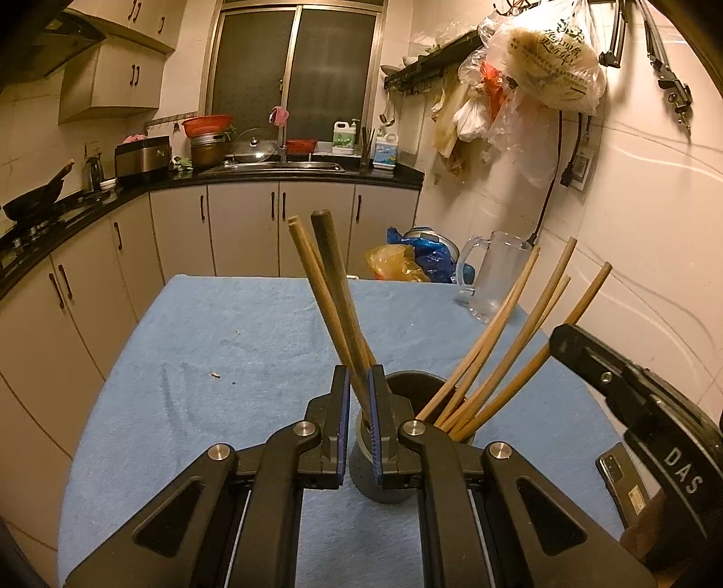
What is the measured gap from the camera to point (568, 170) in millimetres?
444

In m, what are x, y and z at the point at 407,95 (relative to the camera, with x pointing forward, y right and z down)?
(1.328, 0.286, -1.247)

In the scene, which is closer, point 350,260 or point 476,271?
point 476,271

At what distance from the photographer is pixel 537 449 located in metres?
0.244

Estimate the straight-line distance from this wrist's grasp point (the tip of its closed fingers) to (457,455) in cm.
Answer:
7.2

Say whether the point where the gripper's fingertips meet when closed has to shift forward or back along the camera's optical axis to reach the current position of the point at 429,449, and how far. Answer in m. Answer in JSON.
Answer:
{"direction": "back", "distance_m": 0.063}

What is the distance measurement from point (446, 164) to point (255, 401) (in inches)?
38.33

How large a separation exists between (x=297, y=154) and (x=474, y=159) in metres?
1.168

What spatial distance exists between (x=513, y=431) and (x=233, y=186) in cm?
137.3

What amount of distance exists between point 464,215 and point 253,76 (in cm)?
162.6

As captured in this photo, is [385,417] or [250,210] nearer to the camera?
[385,417]

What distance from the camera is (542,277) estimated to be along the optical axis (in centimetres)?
59.2

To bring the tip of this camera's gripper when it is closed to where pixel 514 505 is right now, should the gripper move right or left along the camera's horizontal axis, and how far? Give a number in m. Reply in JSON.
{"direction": "right", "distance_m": 0.035}

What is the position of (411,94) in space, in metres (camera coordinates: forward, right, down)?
(1.269, 0.301, -1.203)

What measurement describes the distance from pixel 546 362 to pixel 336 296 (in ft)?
1.399

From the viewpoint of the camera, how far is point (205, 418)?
23.9 cm

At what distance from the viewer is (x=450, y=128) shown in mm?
815

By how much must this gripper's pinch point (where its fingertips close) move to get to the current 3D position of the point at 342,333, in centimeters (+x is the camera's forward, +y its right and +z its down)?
(-0.6, -0.8, -2.1)

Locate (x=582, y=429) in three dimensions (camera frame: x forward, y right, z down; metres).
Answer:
(0.262, 0.308, 0.177)

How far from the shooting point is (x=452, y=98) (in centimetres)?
80.6

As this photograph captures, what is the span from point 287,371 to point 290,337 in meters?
0.062

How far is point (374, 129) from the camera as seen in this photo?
1495 mm

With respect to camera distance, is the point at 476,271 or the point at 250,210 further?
the point at 250,210

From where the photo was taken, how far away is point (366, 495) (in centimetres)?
20.0

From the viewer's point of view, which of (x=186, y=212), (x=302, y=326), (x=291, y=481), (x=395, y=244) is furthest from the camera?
(x=186, y=212)

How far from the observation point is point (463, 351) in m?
0.384

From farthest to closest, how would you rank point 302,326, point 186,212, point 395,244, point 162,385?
1. point 186,212
2. point 395,244
3. point 302,326
4. point 162,385
